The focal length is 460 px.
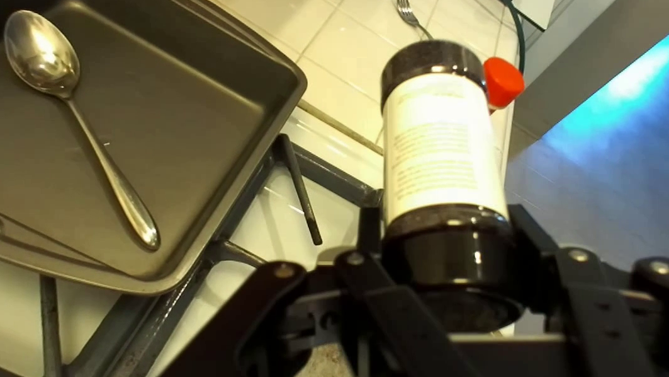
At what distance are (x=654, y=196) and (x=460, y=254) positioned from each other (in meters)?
2.88

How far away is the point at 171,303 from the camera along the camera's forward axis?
320mm

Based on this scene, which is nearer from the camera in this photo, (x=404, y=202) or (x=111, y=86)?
(x=404, y=202)

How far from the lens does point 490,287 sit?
0.13 m

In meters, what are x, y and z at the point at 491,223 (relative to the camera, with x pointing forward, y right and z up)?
(0.138, 0.048, -0.011)

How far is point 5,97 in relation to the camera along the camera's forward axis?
325 mm

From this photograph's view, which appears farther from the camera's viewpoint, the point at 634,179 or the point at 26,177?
the point at 634,179

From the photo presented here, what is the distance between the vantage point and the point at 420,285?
13.0 centimetres

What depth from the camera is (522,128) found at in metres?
2.25

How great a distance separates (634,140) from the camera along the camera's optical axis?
269.7 cm

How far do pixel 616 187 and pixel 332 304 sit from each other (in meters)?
2.67

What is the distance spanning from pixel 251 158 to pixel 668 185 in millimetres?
3015

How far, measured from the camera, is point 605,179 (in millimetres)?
2333

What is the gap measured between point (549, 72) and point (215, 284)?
2.00 metres

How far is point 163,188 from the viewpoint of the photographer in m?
0.34

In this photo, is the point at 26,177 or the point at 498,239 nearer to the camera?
the point at 498,239

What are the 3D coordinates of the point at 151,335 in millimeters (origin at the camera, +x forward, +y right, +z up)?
(305, -116, -94)

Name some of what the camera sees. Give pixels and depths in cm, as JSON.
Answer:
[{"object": "spoon", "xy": [89, 137], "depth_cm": 32.5}, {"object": "pan", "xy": [165, 130], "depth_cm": 36.0}]
